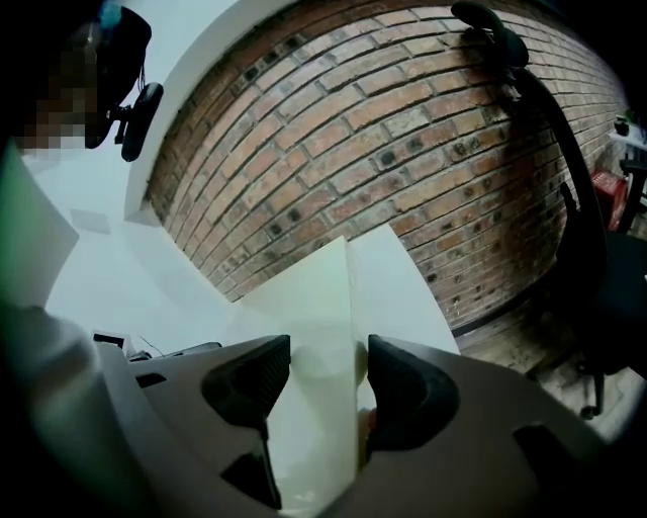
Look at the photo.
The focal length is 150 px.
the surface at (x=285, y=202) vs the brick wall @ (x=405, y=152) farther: The surface at (x=285, y=202).
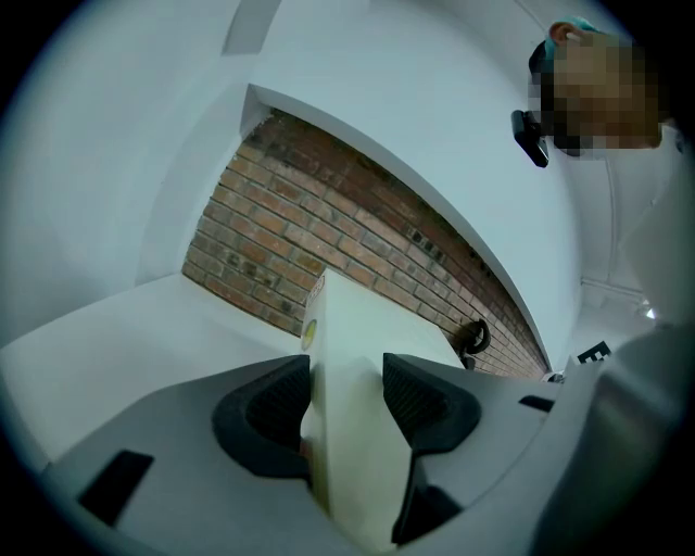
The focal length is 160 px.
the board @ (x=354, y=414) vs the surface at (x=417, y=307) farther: The surface at (x=417, y=307).
